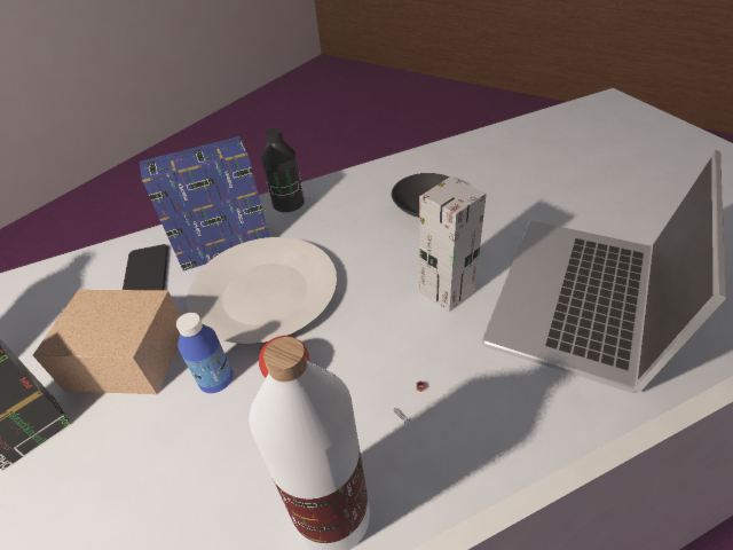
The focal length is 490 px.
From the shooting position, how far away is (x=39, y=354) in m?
0.67

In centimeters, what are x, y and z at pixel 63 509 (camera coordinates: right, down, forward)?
(-37.3, 28.9, 60.6)

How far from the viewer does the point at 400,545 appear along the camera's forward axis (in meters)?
0.55

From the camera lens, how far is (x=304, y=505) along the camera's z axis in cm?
45.3

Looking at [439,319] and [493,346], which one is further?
[439,319]

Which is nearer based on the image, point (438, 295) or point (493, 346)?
point (493, 346)

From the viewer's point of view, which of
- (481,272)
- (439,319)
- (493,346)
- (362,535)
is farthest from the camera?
(481,272)

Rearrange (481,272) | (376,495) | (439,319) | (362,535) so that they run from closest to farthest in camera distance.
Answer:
(362,535), (376,495), (439,319), (481,272)

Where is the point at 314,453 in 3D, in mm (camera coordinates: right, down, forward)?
(-41, 141, 388)

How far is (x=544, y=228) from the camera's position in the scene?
2.986 ft

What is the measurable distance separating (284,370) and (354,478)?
0.17m

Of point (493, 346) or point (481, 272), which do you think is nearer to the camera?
point (493, 346)

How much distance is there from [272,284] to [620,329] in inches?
22.14

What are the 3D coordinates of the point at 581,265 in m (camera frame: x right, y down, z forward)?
(0.363, -0.016, 0.833)

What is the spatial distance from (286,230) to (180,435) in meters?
0.45

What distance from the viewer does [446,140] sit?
3.916ft

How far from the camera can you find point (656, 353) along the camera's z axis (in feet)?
2.05

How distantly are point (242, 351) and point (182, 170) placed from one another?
1.003 feet

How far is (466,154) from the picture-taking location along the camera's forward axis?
3.744ft

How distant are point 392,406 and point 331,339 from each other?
0.15 metres

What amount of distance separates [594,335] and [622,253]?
0.20 meters

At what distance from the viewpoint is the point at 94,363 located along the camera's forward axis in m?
0.68

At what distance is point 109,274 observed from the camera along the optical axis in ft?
3.02
